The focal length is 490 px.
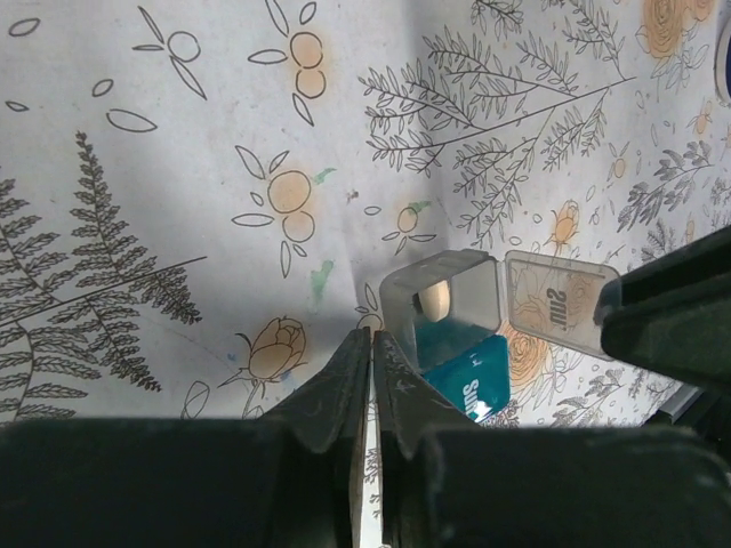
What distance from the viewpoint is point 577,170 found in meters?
0.21

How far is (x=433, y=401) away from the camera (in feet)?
0.29

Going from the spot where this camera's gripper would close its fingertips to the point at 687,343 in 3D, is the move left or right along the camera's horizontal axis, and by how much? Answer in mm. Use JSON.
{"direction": "right", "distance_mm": 72}

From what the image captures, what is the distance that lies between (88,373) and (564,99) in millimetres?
189

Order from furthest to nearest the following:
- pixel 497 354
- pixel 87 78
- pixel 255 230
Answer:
pixel 497 354 → pixel 255 230 → pixel 87 78

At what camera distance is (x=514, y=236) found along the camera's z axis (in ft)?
0.63

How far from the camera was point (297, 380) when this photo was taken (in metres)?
0.14

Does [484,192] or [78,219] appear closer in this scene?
[78,219]

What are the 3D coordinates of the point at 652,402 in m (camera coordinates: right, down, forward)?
(0.183, 0.082, 0.305)

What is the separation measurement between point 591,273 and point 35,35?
14.4cm

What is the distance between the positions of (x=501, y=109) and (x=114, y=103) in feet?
0.41

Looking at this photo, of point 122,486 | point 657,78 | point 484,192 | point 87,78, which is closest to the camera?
point 122,486

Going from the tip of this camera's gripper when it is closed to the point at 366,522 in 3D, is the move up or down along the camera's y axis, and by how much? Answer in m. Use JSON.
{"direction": "down", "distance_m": 0.067}

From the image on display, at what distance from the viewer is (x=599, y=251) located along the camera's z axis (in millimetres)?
233

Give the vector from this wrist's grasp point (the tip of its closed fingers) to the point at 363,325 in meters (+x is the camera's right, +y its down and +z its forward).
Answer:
(-0.002, -0.004, 0.007)

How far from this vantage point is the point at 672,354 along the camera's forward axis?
11.3 centimetres

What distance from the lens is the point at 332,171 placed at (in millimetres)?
139

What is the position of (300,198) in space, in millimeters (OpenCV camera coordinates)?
(-18, -21, 135)

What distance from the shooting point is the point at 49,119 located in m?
0.10

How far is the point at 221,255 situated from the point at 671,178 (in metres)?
0.25

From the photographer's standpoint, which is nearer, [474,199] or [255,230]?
[255,230]

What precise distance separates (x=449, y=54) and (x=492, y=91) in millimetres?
24

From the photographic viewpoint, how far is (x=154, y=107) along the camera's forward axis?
0.11m

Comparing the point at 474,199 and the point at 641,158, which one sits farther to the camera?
the point at 641,158

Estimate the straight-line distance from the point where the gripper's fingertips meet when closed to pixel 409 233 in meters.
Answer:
0.04

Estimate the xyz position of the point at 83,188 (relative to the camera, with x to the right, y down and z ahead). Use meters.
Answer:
(-0.060, -0.018, 0.105)

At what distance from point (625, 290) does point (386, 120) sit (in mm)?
83
